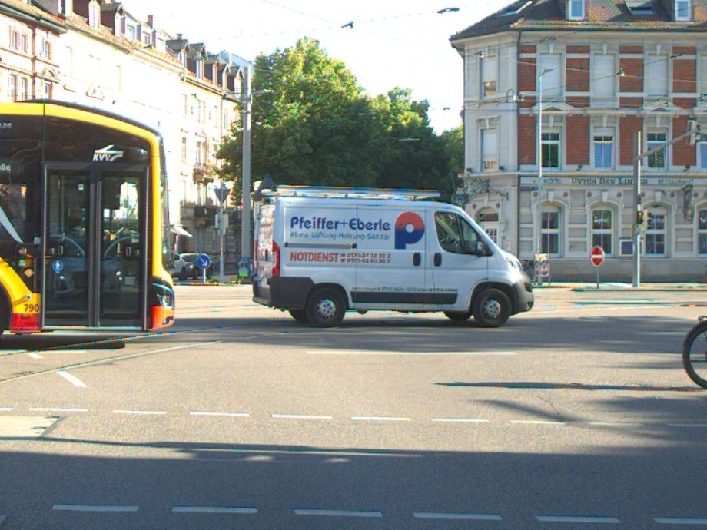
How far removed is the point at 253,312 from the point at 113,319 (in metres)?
8.89

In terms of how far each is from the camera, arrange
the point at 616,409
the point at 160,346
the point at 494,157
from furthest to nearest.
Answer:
1. the point at 494,157
2. the point at 160,346
3. the point at 616,409

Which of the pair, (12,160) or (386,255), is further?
(386,255)

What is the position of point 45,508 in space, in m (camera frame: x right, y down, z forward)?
(-1.74, 1.32, 6.94)

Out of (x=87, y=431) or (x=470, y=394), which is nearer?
(x=87, y=431)

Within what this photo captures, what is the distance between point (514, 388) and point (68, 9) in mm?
68372

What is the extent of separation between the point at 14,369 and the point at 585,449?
7099 mm

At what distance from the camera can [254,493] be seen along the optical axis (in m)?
7.46

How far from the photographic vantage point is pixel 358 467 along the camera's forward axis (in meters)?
8.49

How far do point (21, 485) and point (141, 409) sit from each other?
336 centimetres

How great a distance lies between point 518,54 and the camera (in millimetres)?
58463

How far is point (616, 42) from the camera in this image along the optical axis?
2320 inches

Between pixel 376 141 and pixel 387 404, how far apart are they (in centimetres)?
5822

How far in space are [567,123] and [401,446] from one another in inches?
2011

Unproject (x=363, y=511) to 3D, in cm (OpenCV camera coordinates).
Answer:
(5, 133, 706)

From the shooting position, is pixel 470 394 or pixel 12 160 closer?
pixel 470 394

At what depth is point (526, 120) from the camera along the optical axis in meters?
58.6

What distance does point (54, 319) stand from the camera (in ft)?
53.9

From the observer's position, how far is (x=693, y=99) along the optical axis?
59402 millimetres

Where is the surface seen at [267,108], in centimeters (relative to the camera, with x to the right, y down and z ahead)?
(-476, -827, 6875)

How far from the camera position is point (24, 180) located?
17.7m

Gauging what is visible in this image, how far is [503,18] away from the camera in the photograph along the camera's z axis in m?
60.2

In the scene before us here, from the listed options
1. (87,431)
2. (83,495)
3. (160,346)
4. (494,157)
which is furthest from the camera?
(494,157)
